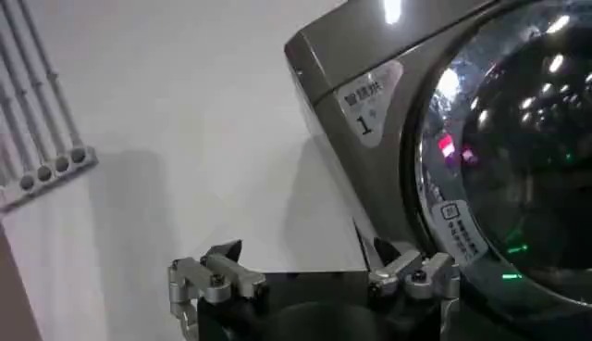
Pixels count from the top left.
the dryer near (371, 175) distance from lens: 578 millimetres.
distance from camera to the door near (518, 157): 539 millimetres.
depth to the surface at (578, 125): 523 millimetres.
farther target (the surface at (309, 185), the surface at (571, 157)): The surface at (309, 185).
